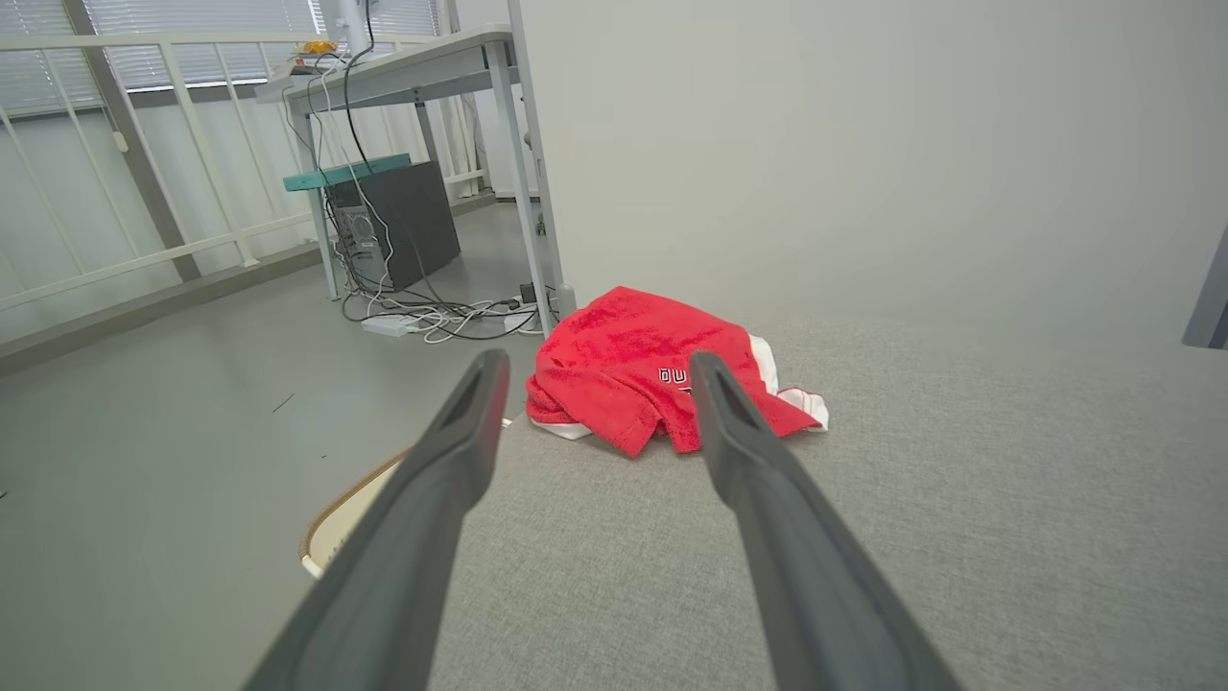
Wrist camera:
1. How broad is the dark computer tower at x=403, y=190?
46.0 centimetres.
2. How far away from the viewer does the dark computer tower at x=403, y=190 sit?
179.8 centimetres.
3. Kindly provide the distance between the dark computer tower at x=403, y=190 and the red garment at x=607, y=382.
175.9 centimetres.
